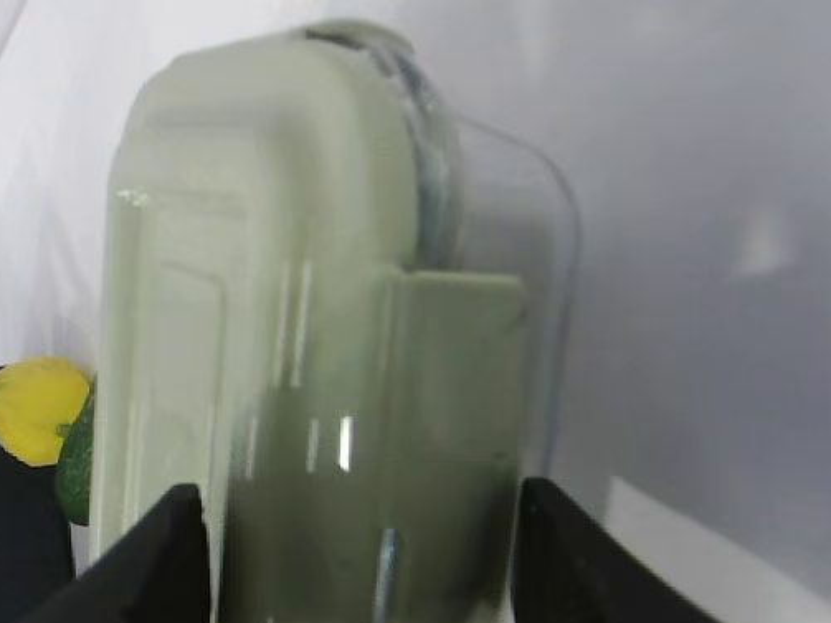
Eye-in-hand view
[request] Lateral shift needed to align the end effector with the lemon at column 35, row 410 in cm? Format: JSON Use signs: + is right.
[reply] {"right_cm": -13.8}
[request] Q: how far are the fingertips from the lunch box at column 324, row 413 in cm? Format: JSON
[reply] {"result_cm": 2.7}
[request] How far does the TCP still need to travel forward to reach the level of the lemon at column 35, row 410 in cm? Format: JSON
[reply] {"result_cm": 22.6}
